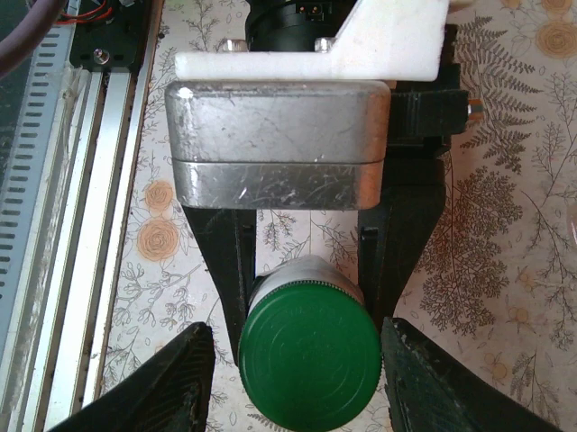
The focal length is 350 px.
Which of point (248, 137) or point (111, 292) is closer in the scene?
point (248, 137)

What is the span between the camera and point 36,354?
30.1 cm

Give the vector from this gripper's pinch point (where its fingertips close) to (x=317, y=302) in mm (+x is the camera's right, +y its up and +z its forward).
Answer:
(6, 9, 0)

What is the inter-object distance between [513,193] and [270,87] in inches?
12.05

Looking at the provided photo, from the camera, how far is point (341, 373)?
3.74 inches

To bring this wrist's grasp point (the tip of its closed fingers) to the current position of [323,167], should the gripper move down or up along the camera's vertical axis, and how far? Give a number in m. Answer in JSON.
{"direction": "up", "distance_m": 0.042}

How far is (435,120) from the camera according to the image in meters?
0.070

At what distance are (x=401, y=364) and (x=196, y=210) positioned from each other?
3.24 inches

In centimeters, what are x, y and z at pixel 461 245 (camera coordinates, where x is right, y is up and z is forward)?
(14.4, -2.2, 29.3)

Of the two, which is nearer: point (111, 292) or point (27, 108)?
point (111, 292)

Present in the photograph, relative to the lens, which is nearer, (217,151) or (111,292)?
(217,151)

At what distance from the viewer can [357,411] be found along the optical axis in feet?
0.310

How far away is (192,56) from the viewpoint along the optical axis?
0.066m

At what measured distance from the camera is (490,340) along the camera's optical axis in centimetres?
27.7

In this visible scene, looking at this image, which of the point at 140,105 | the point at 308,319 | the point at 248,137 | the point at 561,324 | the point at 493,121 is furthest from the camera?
the point at 140,105

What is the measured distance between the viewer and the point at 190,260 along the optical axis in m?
0.310

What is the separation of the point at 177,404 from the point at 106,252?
0.940 feet

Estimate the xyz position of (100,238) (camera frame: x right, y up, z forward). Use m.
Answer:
(-0.172, -0.018, 0.318)

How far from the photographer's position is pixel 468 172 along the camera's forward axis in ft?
0.997

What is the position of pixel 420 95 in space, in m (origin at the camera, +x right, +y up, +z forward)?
(0.025, 0.024, 0.068)

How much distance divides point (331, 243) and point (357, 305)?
8.11 inches

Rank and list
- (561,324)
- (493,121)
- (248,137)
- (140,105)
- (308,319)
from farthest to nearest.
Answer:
(140,105), (493,121), (561,324), (308,319), (248,137)

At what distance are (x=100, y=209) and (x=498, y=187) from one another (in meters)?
0.356

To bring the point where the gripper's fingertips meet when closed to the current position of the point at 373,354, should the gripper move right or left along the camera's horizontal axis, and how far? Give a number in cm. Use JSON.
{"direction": "right", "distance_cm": 2.1}

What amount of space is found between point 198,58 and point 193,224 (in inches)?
2.81

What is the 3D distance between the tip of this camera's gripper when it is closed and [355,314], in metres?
0.017

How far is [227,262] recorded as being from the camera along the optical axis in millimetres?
131
